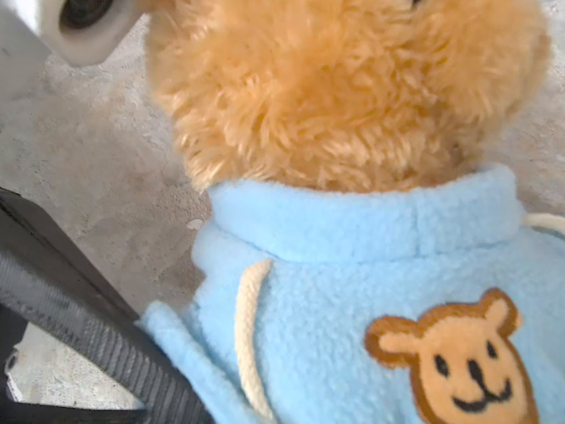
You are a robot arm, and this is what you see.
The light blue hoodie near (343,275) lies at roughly 9.8 centimetres from the camera.
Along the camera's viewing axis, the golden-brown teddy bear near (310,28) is 10.2 centimetres out.
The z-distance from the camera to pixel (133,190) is 26.8 centimetres.
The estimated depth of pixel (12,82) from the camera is 12.4 centimetres.
